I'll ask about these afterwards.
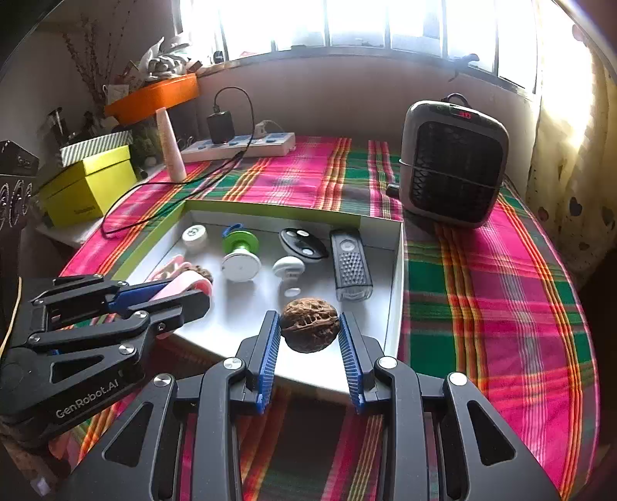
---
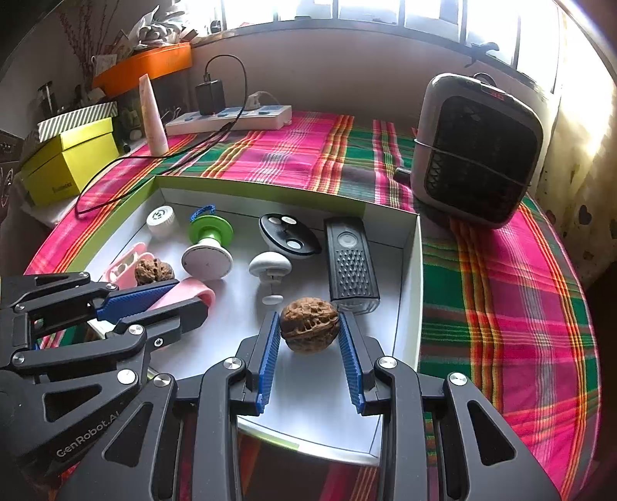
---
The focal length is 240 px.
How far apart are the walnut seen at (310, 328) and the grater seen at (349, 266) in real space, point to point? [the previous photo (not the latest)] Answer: ~82 millimetres
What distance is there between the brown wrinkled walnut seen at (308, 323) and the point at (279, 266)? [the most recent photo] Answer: ~41 millimetres
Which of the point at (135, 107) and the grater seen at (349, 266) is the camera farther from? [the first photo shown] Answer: the point at (135, 107)
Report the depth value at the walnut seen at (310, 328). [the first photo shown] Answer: ~105 millimetres
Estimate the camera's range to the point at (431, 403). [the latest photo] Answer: ~61 millimetres
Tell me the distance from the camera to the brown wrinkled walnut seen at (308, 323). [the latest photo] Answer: ~107 millimetres
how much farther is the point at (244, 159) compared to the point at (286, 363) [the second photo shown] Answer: ~147 millimetres
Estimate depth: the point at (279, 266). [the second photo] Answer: ~134 millimetres
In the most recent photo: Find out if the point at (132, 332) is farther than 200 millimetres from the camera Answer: nope
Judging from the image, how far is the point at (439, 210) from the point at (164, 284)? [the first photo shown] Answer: ~260 millimetres
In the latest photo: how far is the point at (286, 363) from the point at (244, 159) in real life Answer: ~240 millimetres
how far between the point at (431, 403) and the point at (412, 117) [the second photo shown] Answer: ~529 millimetres
